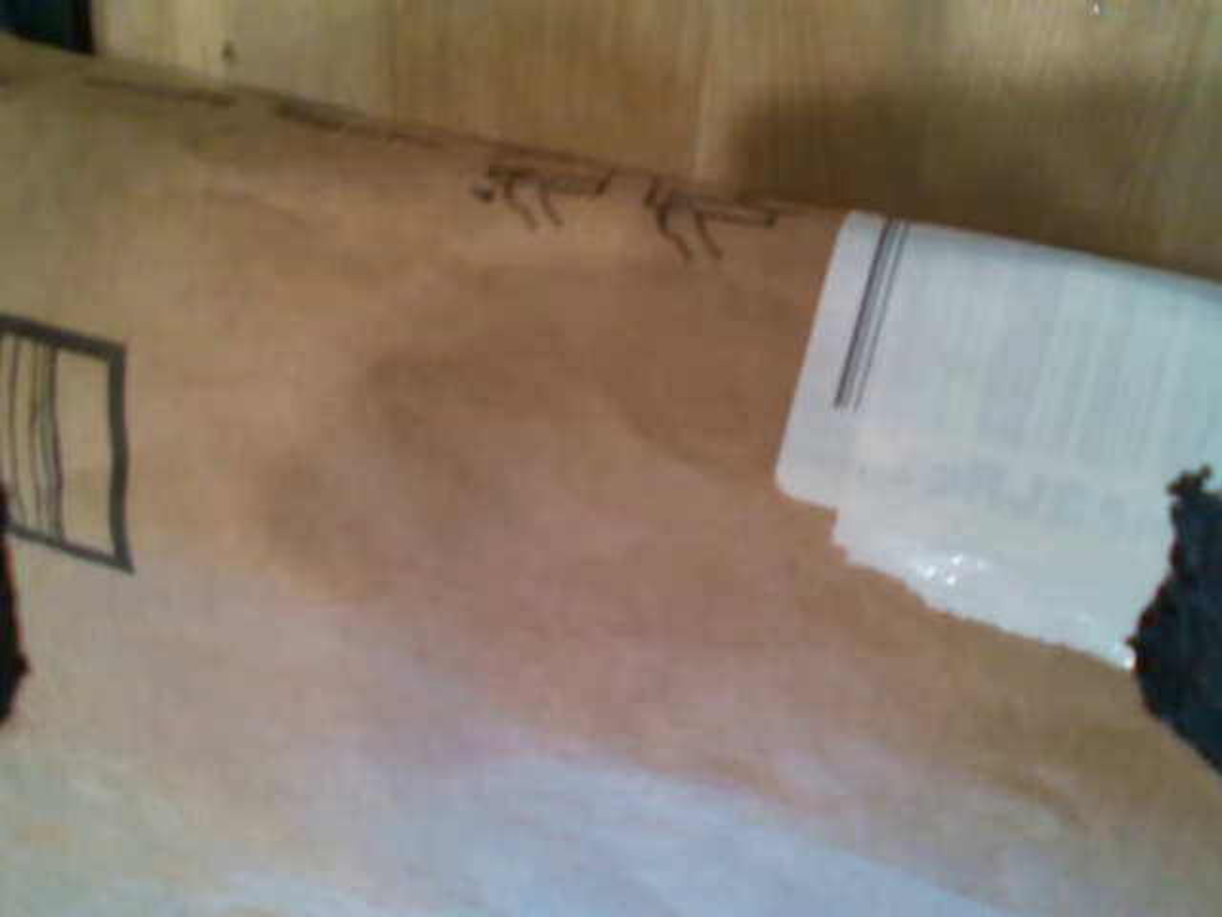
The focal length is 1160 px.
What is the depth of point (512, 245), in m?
0.153
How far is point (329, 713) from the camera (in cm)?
18.8
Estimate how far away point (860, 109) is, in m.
0.215
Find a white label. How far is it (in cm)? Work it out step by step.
Position in the image: (1012, 459)
Opposite edges: (801, 376), (1175, 477)
Size in pixels = √((1175 - 801)² + (477 - 376)²) = 387 px
Real size ≈ 4.5 cm
Distance from the camera = focal length · real size / size in pixels = 1160 · 4.5 / 387 = 13.5 cm
